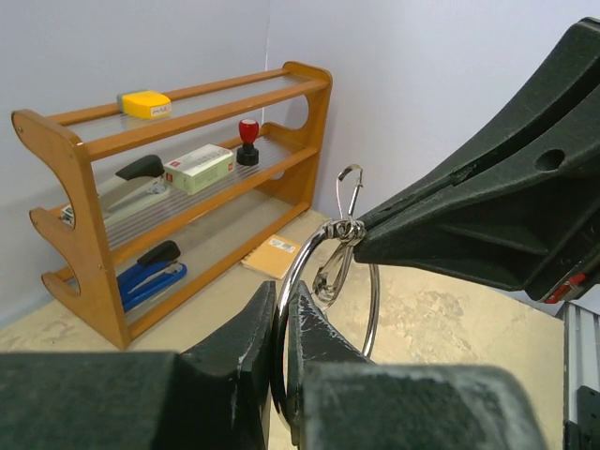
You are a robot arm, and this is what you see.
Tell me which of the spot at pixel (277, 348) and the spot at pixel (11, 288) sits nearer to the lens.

the spot at pixel (277, 348)

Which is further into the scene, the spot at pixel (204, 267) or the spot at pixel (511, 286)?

the spot at pixel (204, 267)

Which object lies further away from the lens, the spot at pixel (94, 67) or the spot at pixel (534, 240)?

the spot at pixel (94, 67)

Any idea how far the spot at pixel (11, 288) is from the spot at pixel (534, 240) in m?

0.643 m

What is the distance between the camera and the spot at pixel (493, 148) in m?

0.144 m

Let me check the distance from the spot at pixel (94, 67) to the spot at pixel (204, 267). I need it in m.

0.347 m

